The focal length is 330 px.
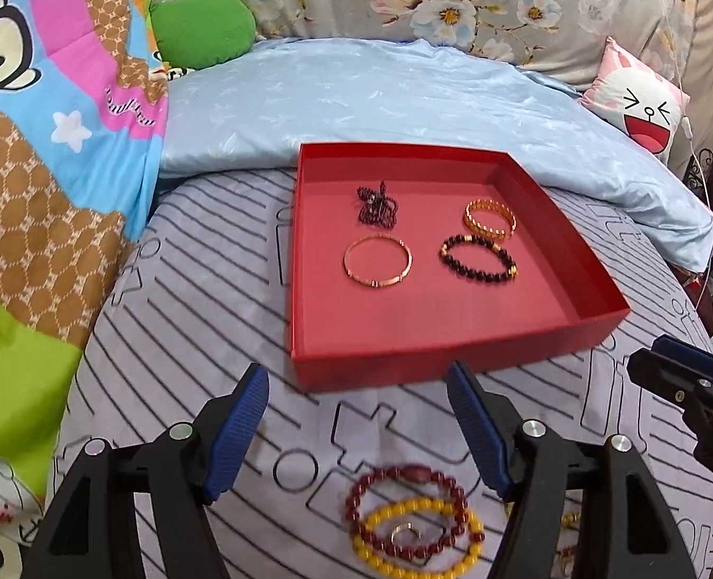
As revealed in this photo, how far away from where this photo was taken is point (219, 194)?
31.9cm

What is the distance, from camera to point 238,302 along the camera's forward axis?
22.9 cm

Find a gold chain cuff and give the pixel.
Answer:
(490, 219)

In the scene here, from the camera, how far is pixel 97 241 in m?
0.234

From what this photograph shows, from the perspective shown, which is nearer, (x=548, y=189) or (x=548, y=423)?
(x=548, y=423)

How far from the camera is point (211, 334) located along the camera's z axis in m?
0.209

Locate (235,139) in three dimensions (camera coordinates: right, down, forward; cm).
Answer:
(-13.8, -17.1, 32.5)

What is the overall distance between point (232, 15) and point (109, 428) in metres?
1.011

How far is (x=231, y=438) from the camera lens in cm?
7.9

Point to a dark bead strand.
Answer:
(377, 205)

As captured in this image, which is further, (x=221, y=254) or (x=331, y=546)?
(x=221, y=254)

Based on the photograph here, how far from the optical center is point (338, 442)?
171 mm

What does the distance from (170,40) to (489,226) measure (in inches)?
33.58

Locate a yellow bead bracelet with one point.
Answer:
(419, 543)

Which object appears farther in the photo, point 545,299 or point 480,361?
point 545,299

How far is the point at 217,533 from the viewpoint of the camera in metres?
0.127

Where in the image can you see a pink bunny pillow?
(640, 96)

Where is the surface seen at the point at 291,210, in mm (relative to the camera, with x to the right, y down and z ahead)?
(-63, -77, 305)

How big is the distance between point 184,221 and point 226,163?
0.287 ft

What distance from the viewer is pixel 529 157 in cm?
35.9

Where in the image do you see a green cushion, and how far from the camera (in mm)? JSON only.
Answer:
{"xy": [203, 27], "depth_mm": 572}

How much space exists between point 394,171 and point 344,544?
335mm

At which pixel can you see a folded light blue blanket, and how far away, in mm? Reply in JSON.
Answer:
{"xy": [382, 90], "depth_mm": 478}
